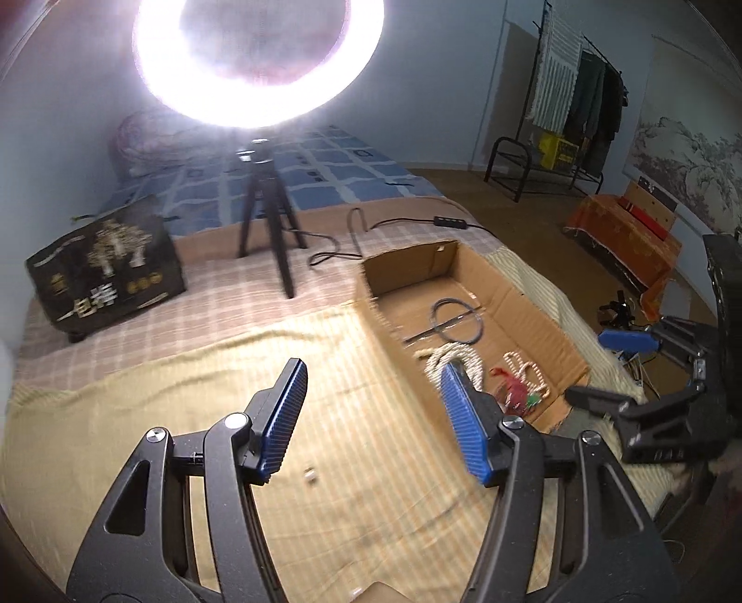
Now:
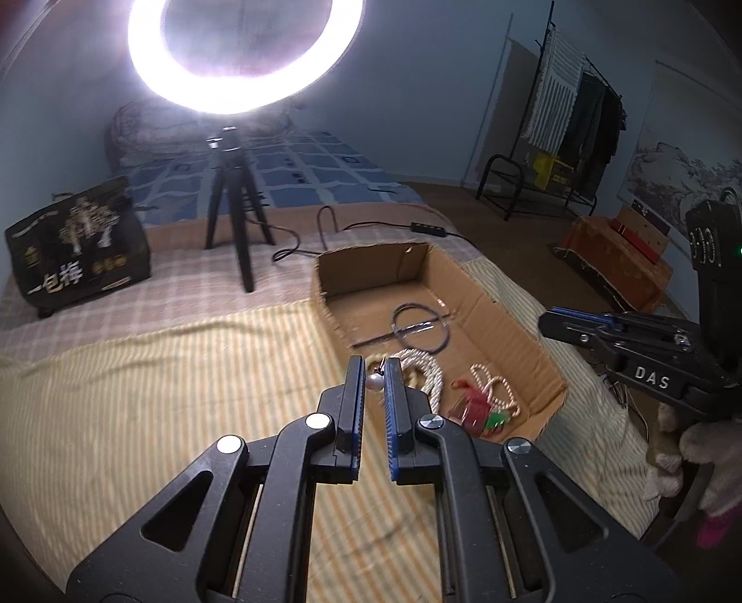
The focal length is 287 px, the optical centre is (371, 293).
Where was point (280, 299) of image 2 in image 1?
[323, 303]
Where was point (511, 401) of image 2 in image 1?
[542, 384]
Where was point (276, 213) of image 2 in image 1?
[304, 216]
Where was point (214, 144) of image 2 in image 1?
[246, 157]
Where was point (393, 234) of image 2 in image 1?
[419, 231]
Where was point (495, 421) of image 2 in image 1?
[529, 403]
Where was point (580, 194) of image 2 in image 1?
[587, 171]
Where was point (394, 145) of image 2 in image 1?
[400, 134]
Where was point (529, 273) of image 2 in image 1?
[542, 255]
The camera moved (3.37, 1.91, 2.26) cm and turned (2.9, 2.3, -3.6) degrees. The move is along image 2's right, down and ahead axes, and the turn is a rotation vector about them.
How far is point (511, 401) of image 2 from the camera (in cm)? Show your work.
Same point in image 1: (542, 384)
Lens distortion: too large to triangulate
Estimated depth ≈ 25.7 cm
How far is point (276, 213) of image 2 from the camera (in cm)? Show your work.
Same point in image 1: (304, 216)
Lens distortion: too large to triangulate
Estimated depth ≈ 49.1 cm
